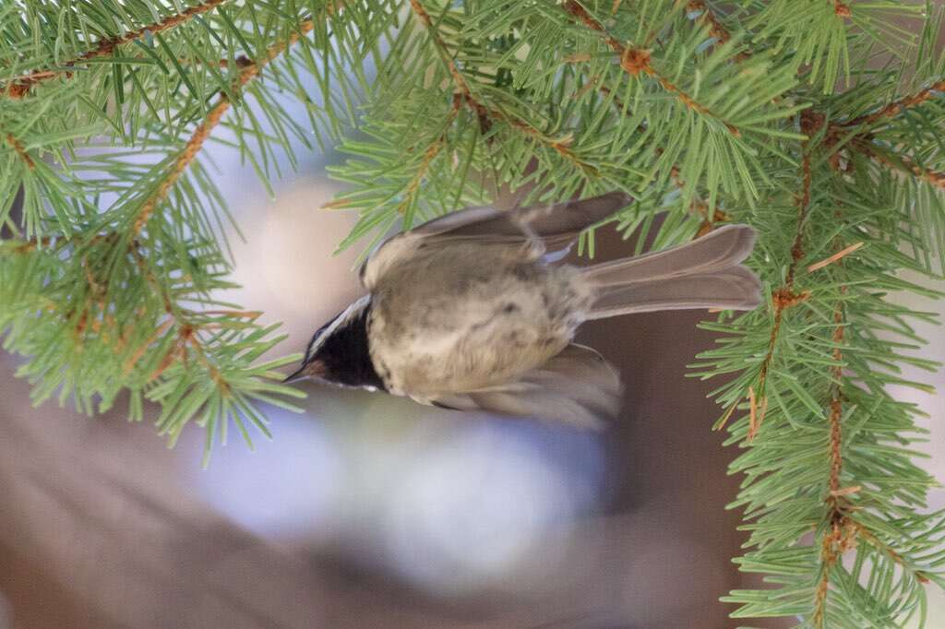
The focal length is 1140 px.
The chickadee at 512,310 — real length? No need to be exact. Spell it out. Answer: Five inches
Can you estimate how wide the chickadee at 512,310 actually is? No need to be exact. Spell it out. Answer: Two inches
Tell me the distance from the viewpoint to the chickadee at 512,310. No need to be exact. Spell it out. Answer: Twelve inches
